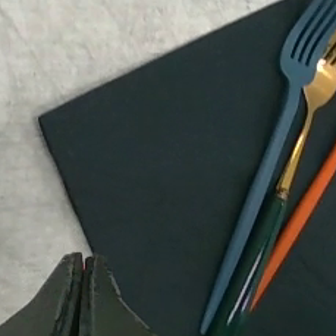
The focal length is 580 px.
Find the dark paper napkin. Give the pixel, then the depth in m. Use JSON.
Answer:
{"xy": [179, 188], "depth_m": 0.271}

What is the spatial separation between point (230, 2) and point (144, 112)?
0.070 meters

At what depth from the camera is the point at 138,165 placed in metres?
0.258

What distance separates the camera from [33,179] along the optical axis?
233 millimetres

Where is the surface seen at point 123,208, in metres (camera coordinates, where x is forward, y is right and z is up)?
(0.256, -0.020, -0.018)

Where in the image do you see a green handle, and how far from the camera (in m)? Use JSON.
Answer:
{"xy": [250, 273], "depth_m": 0.286}

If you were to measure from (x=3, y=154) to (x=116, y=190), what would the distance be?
0.175 feet

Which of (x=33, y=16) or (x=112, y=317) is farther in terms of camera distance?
(x=33, y=16)

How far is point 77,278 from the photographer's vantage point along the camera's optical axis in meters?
0.122

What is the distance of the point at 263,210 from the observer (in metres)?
0.294

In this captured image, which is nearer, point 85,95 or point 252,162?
point 85,95

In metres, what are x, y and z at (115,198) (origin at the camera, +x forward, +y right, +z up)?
(0.253, -0.024, -0.014)

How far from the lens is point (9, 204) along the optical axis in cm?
22.8

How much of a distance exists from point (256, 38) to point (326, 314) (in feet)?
0.522

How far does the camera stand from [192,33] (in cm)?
26.9

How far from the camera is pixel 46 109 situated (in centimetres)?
23.4

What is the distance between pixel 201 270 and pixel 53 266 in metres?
0.077

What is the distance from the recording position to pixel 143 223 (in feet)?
0.861

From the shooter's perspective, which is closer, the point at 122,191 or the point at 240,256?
the point at 122,191

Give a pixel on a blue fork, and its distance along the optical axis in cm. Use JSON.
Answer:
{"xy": [262, 175], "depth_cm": 28.7}
